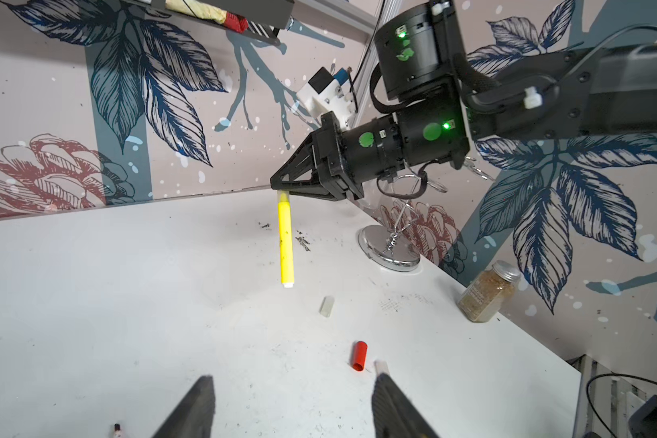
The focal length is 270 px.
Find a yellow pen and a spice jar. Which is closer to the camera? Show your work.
Yellow pen: at (286, 241), depth ~ 33.4 cm
Spice jar: at (488, 291), depth ~ 50.0 cm
Comparison: 33.4 < 50.0
Answer: yellow pen
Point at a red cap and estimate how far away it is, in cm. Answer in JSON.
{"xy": [359, 355], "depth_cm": 38.4}
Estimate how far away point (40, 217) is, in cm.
44.8
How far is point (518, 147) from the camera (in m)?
0.553
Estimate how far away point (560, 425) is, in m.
0.399
